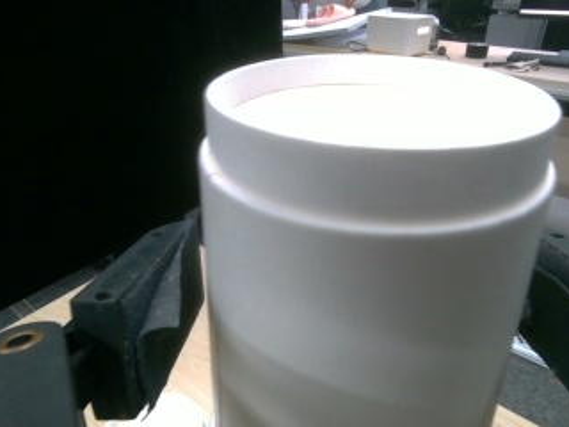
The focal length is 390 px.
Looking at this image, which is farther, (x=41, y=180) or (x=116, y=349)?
(x=41, y=180)

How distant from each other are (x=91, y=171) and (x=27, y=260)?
232 mm

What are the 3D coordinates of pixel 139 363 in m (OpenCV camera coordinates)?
(-0.024, 0.026, 0.068)

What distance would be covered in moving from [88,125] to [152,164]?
18.9 cm

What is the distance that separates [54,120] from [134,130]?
183mm

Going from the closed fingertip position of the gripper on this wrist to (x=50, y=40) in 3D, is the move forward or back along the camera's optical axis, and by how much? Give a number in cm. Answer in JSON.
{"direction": "forward", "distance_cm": 71.7}

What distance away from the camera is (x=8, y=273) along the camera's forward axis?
82.9 centimetres

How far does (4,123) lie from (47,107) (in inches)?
3.35

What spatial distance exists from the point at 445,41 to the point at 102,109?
5.099 ft

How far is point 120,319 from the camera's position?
6.4 cm

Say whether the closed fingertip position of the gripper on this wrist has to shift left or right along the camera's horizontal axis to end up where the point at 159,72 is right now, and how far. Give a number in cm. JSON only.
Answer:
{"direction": "left", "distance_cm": 33.7}

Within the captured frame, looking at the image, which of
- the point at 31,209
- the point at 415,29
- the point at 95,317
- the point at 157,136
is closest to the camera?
the point at 95,317

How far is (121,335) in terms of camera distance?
6.5 cm

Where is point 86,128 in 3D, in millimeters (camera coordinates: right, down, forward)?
(-446, -191, 907)

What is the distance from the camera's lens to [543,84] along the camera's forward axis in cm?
121.2

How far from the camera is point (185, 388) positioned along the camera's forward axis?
46.9 cm

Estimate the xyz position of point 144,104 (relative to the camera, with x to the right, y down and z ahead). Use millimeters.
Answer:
(-351, -277, 1006)

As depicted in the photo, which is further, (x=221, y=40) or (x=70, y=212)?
(x=221, y=40)

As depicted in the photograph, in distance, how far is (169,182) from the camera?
1.117 m

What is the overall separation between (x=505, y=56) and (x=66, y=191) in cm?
161.5

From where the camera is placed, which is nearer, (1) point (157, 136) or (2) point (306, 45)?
(1) point (157, 136)

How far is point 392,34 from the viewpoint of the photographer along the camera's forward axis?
152.0 centimetres

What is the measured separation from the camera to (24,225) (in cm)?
84.1

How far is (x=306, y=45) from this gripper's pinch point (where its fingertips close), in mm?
1763

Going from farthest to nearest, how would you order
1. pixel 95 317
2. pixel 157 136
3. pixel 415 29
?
pixel 415 29 > pixel 157 136 > pixel 95 317

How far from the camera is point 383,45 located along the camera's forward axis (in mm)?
1561

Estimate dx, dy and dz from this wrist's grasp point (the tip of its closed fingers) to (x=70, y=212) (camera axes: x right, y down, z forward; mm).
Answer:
(-500, -9, 800)
